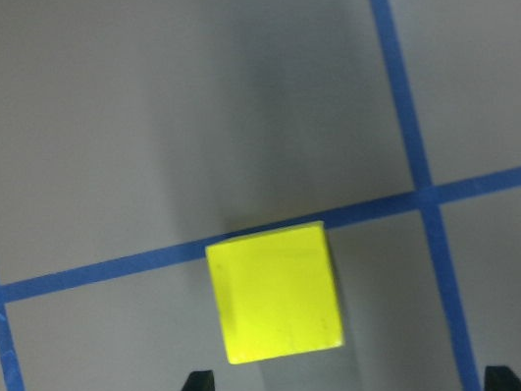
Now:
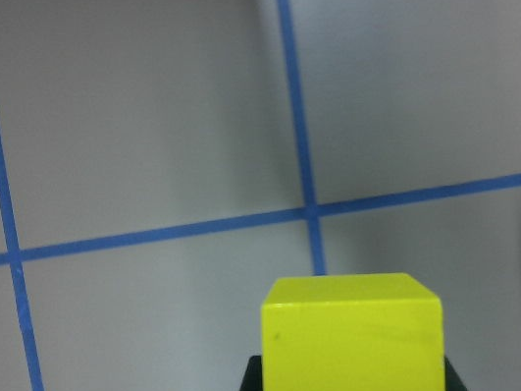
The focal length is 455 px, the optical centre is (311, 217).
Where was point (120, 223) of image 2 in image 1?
[140, 235]
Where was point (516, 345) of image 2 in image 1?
out of view
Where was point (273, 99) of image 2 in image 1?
[352, 34]
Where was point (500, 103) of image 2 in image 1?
out of view
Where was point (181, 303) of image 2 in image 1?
hidden
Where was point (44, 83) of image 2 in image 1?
[20, 43]
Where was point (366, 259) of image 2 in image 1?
[510, 264]
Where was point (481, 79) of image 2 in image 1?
out of view
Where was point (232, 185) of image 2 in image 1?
[299, 167]
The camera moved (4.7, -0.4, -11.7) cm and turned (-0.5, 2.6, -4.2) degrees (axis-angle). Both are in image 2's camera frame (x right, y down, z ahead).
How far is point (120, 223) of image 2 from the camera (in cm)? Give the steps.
Match in image 1: (140, 235)
Lens distortion: small
Without the rotation = (140, 235) rotated by (0.5, -2.6, 4.2) degrees = (115, 218)
Disparity in x = 115 - 120 = -5 px, too small to triangulate
Depth by eye ≈ 35.7 cm
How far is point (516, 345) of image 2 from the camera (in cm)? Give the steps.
Match in image 1: out of view, so can't triangulate
Depth by eye ≈ 35.6 cm
